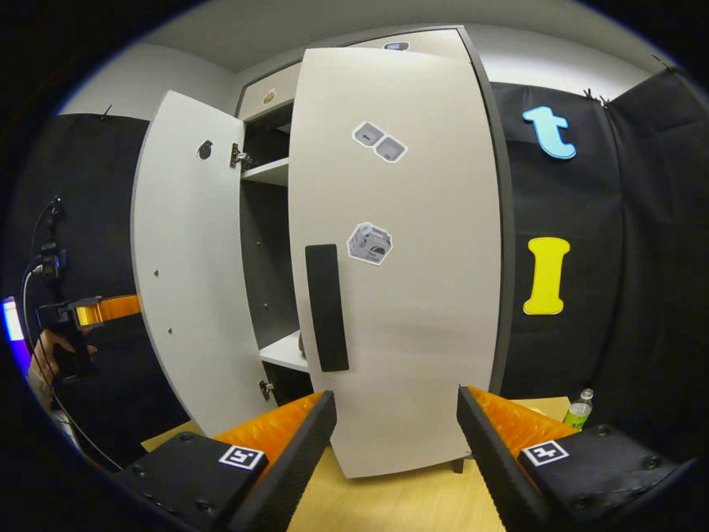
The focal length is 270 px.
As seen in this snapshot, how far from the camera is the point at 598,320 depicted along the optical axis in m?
0.648

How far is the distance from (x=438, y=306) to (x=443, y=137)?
0.250 metres

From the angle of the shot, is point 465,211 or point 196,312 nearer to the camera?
point 465,211

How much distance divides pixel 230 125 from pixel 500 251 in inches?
24.15

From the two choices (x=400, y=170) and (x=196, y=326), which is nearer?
(x=400, y=170)

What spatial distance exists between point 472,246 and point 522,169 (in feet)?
2.376

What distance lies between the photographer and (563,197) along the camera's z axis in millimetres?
679

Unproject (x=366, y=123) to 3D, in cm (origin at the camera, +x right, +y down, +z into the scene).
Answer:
(0.9, -21.1, 29.5)

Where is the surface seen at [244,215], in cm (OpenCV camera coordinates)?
(-25.0, -13.0, 54.4)

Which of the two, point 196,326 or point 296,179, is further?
point 196,326

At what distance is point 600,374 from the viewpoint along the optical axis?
614 millimetres

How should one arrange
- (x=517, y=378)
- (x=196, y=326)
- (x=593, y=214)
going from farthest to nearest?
(x=517, y=378) → (x=593, y=214) → (x=196, y=326)

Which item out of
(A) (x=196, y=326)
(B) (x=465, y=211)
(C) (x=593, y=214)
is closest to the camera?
(B) (x=465, y=211)

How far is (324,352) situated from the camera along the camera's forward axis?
323 mm

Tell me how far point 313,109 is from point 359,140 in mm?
91

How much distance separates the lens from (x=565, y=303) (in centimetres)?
71.7

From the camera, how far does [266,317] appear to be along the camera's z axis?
599 mm

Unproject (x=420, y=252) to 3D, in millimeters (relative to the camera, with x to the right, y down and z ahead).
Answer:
(79, -18, 310)

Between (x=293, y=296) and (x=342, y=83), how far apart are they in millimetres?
583

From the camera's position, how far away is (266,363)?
559 mm

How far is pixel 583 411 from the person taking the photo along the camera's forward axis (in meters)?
0.321

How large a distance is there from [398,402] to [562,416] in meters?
0.629

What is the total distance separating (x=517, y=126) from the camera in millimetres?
710
